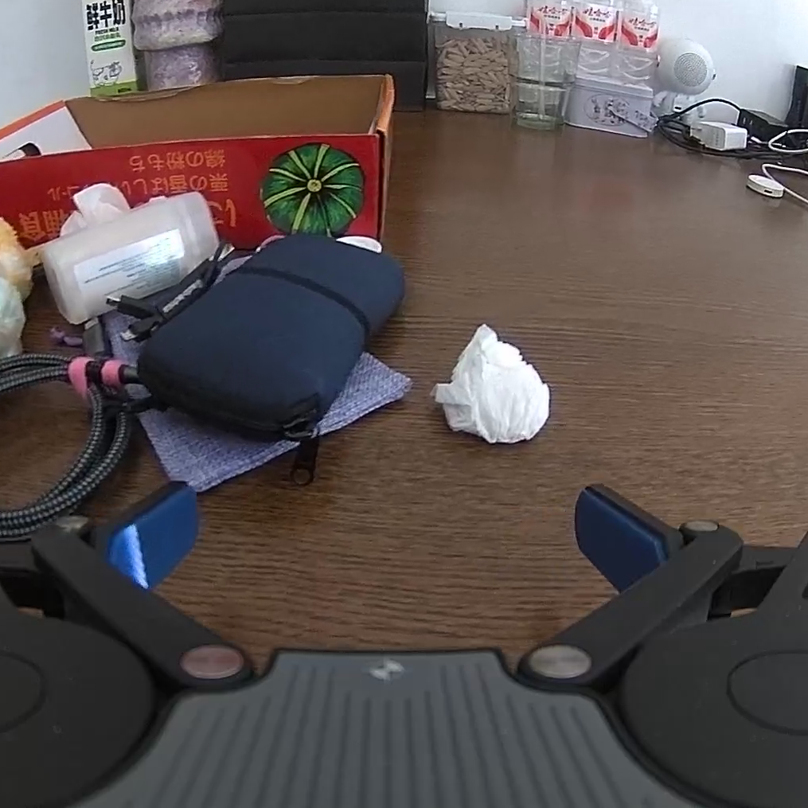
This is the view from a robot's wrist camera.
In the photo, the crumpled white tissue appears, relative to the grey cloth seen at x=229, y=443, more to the right.
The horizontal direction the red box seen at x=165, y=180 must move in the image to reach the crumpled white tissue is right.
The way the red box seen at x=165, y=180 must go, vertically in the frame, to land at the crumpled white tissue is down.
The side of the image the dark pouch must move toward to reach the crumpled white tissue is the right.
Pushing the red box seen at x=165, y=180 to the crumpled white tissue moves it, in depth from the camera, closer
